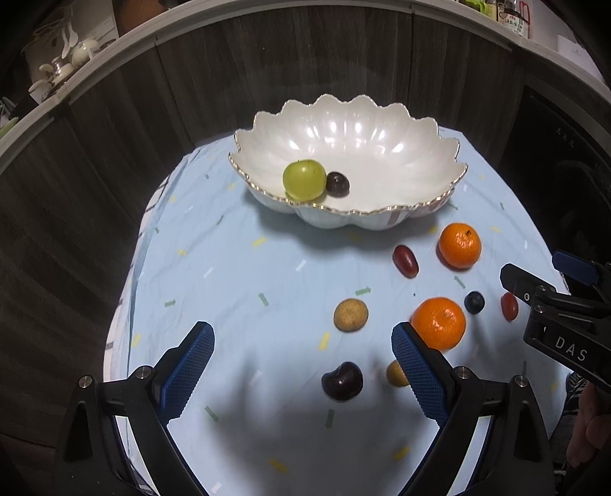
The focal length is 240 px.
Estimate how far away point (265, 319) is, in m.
0.195
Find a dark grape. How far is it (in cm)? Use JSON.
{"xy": [337, 184], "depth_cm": 25.2}
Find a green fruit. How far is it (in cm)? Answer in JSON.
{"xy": [304, 180], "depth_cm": 23.3}
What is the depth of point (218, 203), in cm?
28.5
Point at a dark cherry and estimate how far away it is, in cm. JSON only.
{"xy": [342, 381], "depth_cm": 14.2}
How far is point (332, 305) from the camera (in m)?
0.198
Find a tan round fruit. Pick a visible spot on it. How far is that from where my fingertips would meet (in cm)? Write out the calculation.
Where the fingertips would meet: pixel (302, 320), depth ≈ 13.1 cm
Tan round fruit: pixel (350, 315), depth ≈ 17.3 cm
Ahead = object depth - fingertip depth = 17.3 - 13.1 = 4.2 cm
Right of the fingertips ≈ 3.7 cm
Down from the fingertips ≈ 0.8 cm
Distance = sqrt(ahead^2 + right^2 + down^2) = sqrt(4.2^2 + 3.7^2 + 0.8^2) = 5.7 cm
